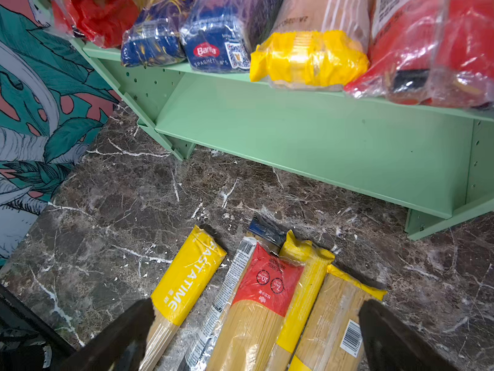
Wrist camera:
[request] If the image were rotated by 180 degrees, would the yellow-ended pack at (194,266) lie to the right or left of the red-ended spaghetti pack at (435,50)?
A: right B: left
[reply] A
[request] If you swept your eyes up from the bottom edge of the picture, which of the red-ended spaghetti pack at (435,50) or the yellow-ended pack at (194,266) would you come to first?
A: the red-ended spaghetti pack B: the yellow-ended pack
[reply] B
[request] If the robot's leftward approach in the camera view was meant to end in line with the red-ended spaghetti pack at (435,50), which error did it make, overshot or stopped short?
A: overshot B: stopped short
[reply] A
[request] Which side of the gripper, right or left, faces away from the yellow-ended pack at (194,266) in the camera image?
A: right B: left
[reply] A
